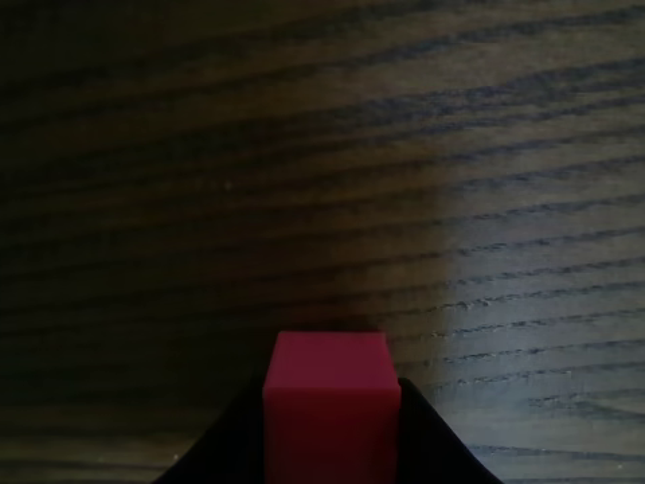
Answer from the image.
| depth reading for the point at (323, 444) | 8 centimetres |
| the point at (445, 179) distance from lens | 10 centimetres |
| estimated 3D distance, the point at (445, 179) to the point at (556, 413) | 7 centimetres |
| real distance the point at (171, 268) to the point at (448, 257) | 7 centimetres |
| point-to-point distance the point at (155, 231)–the point at (311, 433) | 6 centimetres |
| the point at (556, 413) vs the point at (311, 433) nearer | the point at (311, 433) |
| distance from camera to the point at (155, 231) | 10 centimetres |
| the point at (171, 268) z-depth | 10 centimetres |
